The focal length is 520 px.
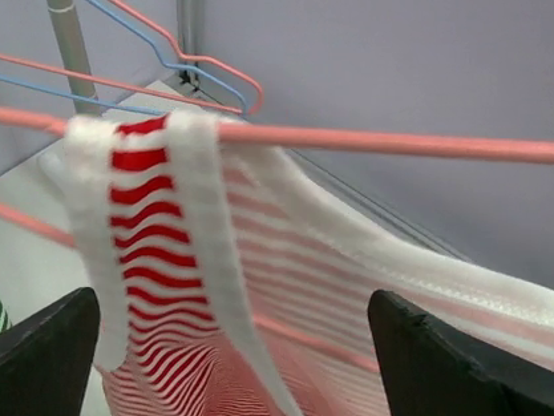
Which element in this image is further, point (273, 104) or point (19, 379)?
point (273, 104)

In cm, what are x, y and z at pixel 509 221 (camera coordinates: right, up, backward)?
(31.1, -1.9, -71.3)

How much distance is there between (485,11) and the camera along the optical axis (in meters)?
0.58

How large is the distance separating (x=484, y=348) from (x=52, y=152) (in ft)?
2.52

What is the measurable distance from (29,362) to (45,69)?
27.14 inches

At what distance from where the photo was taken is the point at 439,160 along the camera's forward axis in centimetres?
72.8

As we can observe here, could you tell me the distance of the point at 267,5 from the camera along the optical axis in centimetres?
76.2

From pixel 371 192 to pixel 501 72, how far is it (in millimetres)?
278

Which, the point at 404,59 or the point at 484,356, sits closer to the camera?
the point at 484,356

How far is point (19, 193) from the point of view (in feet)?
2.36

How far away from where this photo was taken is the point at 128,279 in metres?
0.15

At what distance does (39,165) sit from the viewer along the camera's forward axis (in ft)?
2.48

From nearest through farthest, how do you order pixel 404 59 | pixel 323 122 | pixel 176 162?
pixel 176 162
pixel 404 59
pixel 323 122

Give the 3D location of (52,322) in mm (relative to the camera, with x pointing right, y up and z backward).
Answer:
(-50, -25, -111)

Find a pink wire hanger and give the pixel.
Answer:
[416,142]

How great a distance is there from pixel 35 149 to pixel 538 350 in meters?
0.77

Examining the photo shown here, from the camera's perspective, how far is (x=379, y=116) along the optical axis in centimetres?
74.8

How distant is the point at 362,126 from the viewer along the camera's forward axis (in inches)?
30.75
